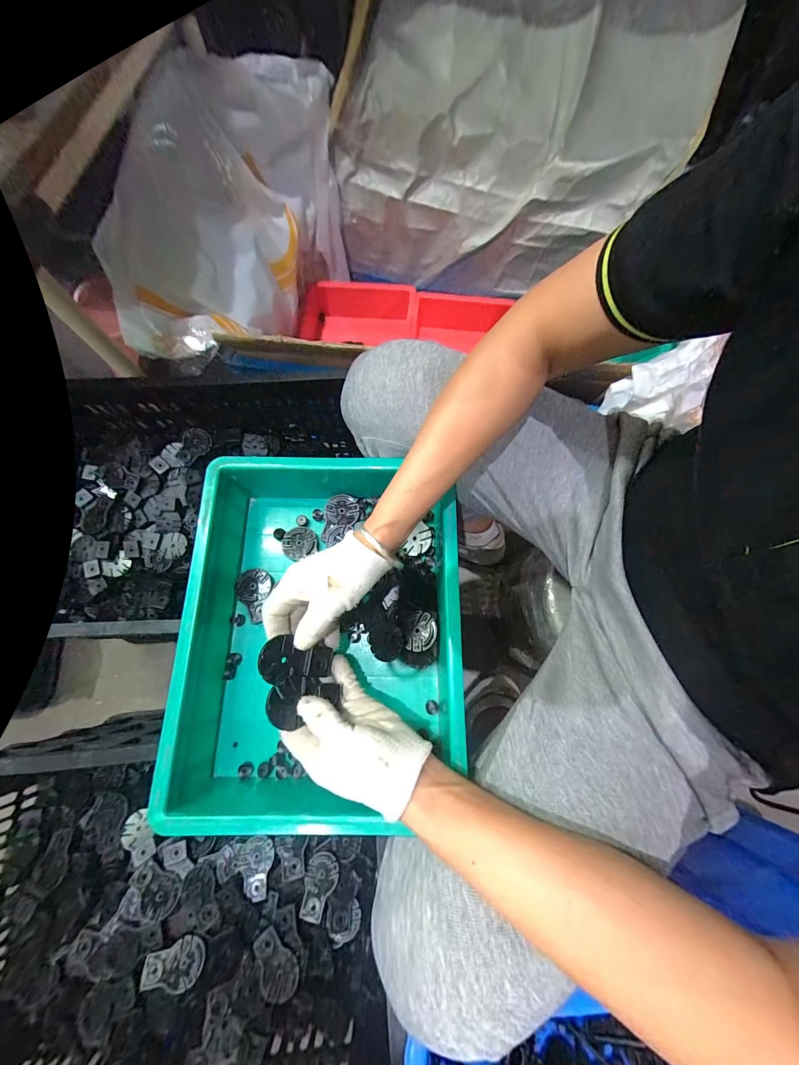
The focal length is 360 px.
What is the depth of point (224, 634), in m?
0.335
